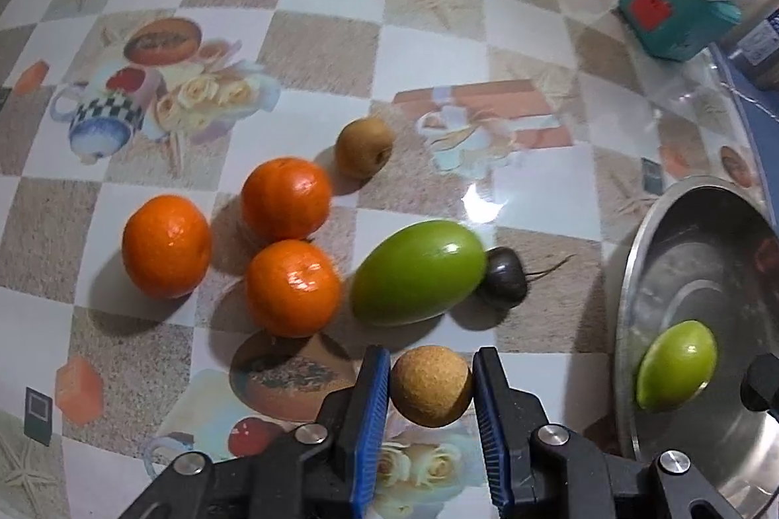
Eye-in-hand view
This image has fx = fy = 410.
Leaving out the nearer of the small round tan fruit at (x=431, y=385) and the small brown fruit at (x=364, y=147) to the camera, is the small round tan fruit at (x=431, y=385) the one left?
Answer:
No
If the photo is trimmed a little at a time from the top, which of the large green oval fruit at (x=417, y=273) or the small brown fruit at (x=364, y=147) gets cut off first?
Answer:
The small brown fruit
Using a camera frame where z increases straight out from the lens, is the z value of the small brown fruit at (x=364, y=147) smaller than that of the small round tan fruit at (x=431, y=385)?
Answer:
No
